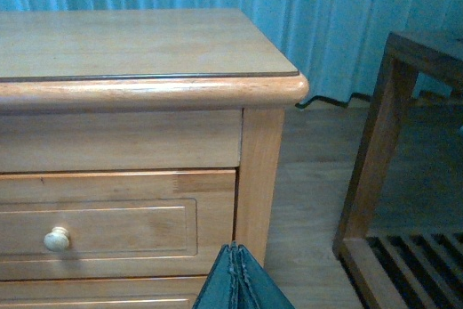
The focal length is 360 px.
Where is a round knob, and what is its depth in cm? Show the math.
Pixel: (56, 240)
Edges: (43, 239), (68, 239)
Span in pixels = 68 - 43 = 25 px
Actual span ≈ 2.6 cm
Distance = focal length · actual span / span in pixels = 360 · 2.6 / 25 = 37.4 cm
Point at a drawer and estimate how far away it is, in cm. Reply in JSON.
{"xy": [147, 223], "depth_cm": 37.4}
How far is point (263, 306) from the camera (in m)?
0.074
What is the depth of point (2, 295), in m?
0.427
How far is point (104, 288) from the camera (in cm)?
42.6
